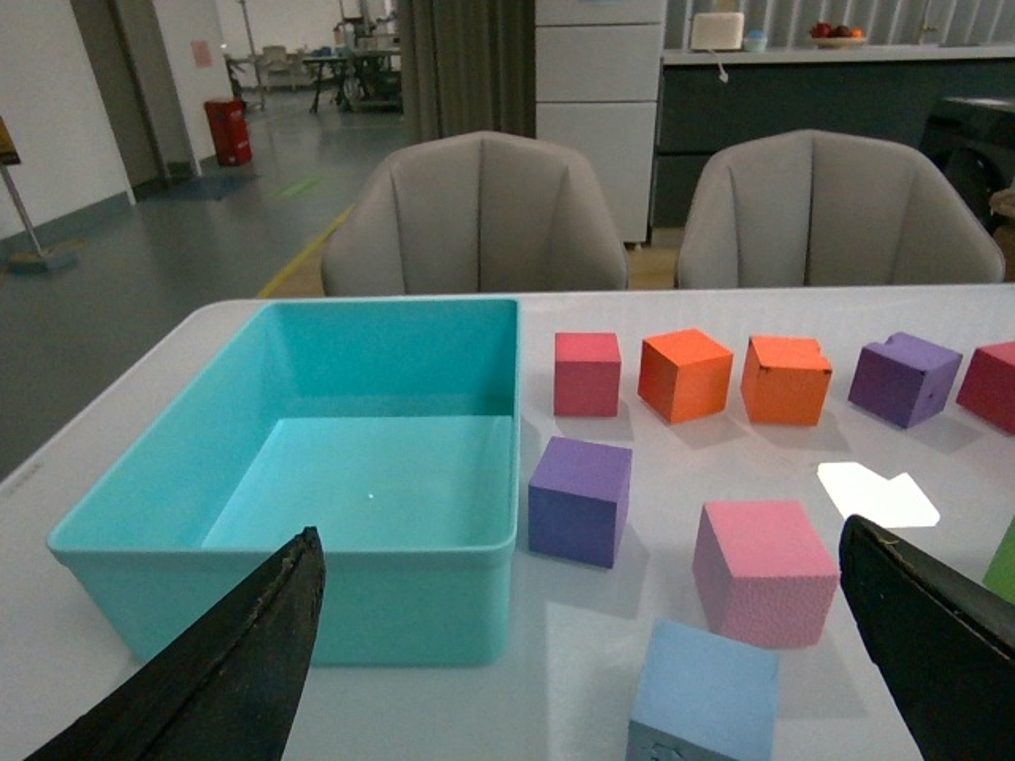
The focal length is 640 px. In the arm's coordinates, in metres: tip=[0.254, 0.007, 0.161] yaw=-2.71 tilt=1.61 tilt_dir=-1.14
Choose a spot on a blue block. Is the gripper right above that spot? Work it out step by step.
Blue block: at (706, 704)
Where the gripper would land: below the picture
Error right in the picture ~ 0.084 m
Error up in the picture ~ 0.099 m
Picture right, in the arm's axes = (cos(yaw), sin(yaw)) = (cos(-2.71), sin(-2.71)) = (-0.908, -0.418)
Picture up, in the arm's axes = (-sin(yaw), cos(yaw)) = (0.418, -0.908)
Move = error right * picture right + error up * picture up = 0.084 * (-0.908, -0.418) + 0.099 * (0.418, -0.908) = (-0.035, -0.125) m
Goal = tip + move = (0.254, 0.007) + (-0.035, -0.125) = (0.219, -0.118) m
Length of the move = sqrt((-0.035)**2 + (-0.125)**2) = 0.130 m
Lined up (within 0.02 m)? 0.130 >= 0.02, so no
